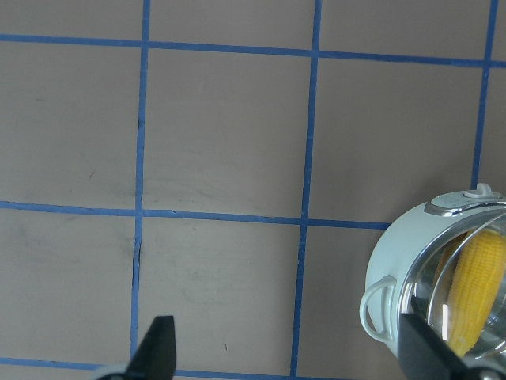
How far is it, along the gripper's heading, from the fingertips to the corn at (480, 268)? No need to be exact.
11in

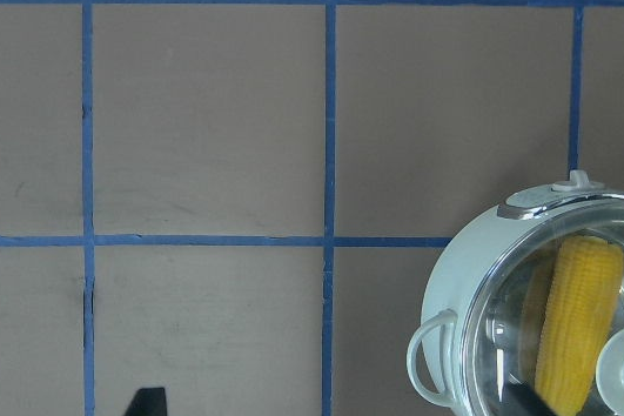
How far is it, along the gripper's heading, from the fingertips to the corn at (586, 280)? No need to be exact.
11in

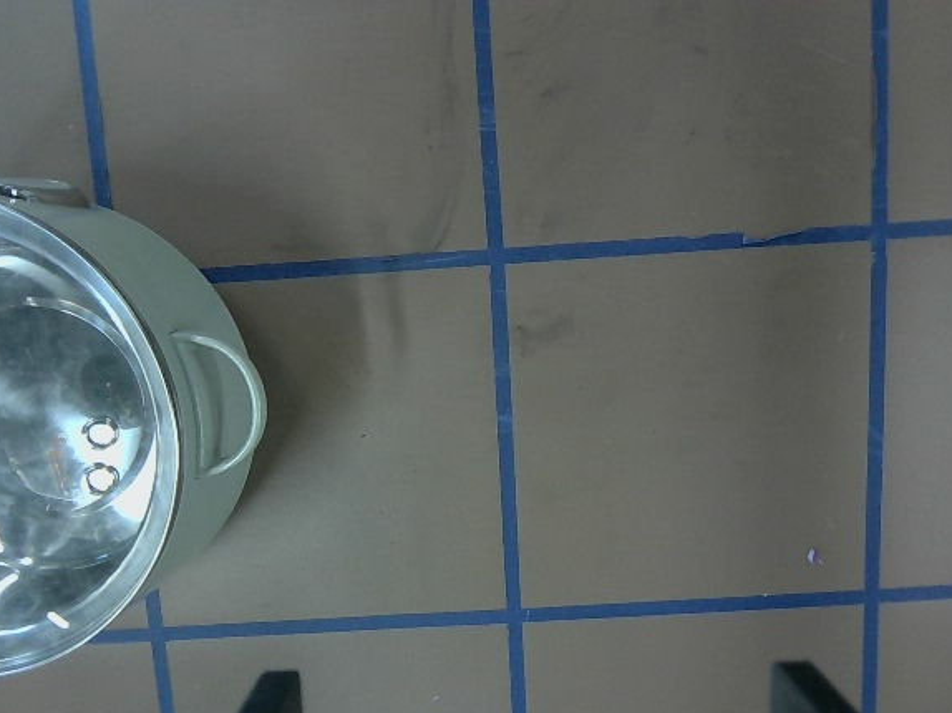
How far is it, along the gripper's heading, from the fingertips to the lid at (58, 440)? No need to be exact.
11in

